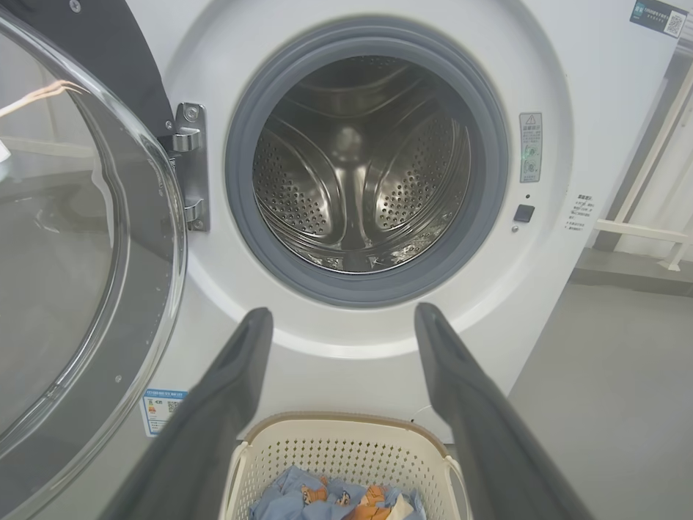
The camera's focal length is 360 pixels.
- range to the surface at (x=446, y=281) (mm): 491
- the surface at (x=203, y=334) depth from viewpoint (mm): 474
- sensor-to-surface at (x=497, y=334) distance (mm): 516
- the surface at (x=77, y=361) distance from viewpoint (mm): 287
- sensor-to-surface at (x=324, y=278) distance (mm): 510
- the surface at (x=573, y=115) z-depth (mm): 375
